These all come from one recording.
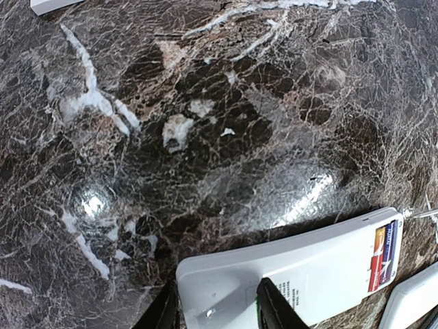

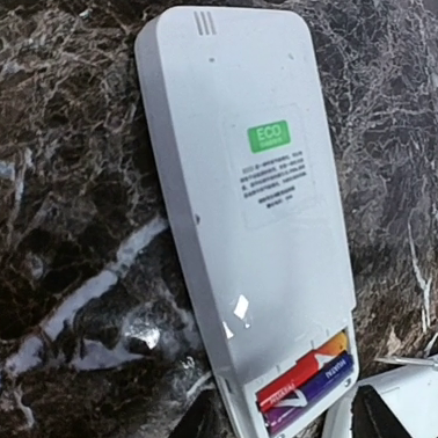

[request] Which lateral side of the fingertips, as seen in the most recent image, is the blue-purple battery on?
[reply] right
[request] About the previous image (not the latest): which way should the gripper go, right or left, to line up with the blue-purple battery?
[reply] right
